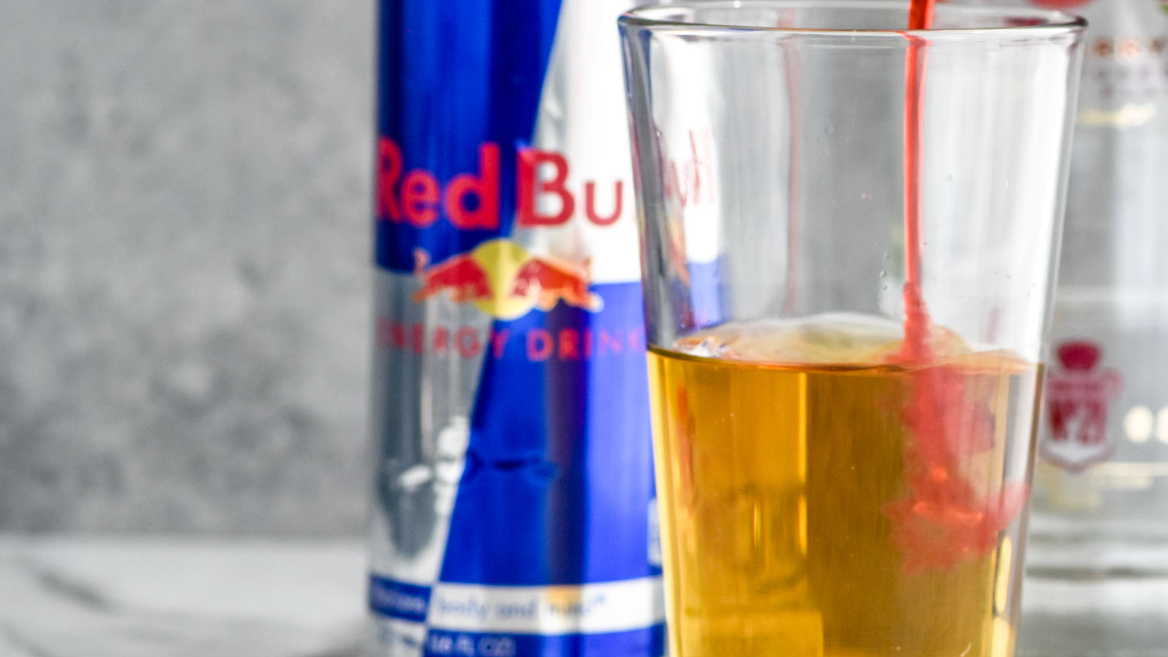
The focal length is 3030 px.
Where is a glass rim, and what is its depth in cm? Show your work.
Pixel: (882, 7)
Opposite edges: (623, 16), (1087, 23)
Apparent size = sqrt((1087 - 623)**2 + (23 - 16)**2) = 464 px
True size ~ 8.7 cm
Distance from the camera = focal length * true size / apparent size = 3030 * 8.7 / 464 = 56.8 cm
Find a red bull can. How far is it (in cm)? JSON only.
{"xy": [511, 266], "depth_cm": 62.4}
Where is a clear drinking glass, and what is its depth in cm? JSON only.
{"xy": [843, 387], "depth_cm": 54.9}
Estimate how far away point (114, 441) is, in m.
0.812
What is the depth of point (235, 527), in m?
0.817
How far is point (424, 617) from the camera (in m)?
0.632
